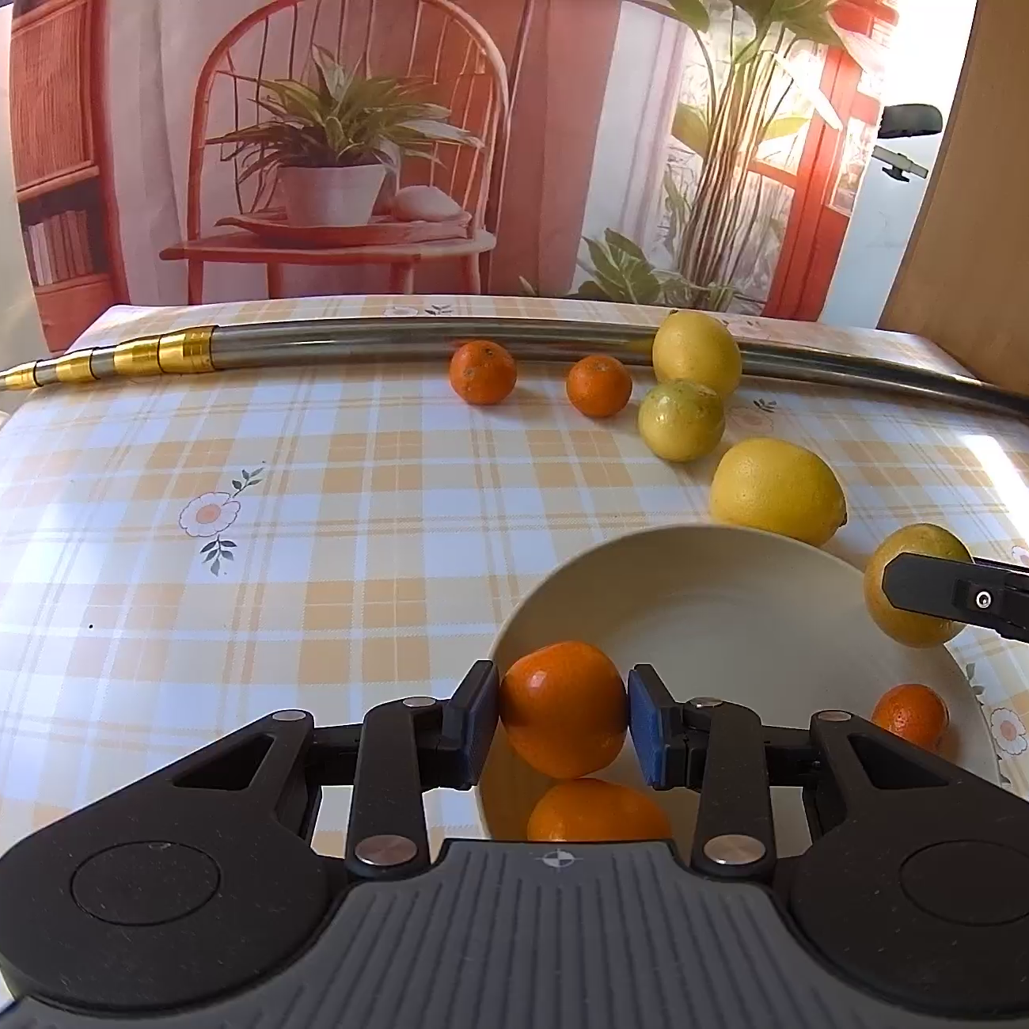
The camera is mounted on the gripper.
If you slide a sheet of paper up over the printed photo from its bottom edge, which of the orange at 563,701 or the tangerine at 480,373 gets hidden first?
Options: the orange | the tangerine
the orange
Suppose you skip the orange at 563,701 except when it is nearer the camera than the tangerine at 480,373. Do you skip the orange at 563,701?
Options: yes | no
no
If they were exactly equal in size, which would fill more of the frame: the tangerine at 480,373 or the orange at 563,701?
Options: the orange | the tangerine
the orange
